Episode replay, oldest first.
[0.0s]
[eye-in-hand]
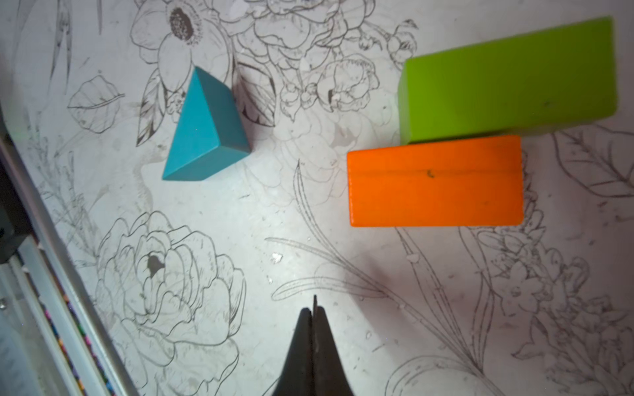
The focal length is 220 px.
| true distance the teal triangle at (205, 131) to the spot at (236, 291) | 9.3 centimetres. |
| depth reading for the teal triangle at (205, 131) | 10.8 centimetres. |
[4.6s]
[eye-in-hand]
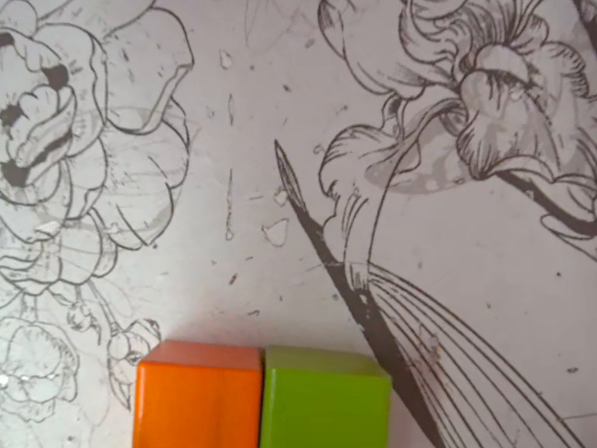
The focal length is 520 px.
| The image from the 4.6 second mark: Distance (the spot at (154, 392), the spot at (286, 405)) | 3.1 centimetres. |
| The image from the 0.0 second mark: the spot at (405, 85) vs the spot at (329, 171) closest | The spot at (405, 85). |
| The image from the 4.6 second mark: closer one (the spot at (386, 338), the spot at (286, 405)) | The spot at (286, 405). |
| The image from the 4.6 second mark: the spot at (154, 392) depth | 11.8 centimetres. |
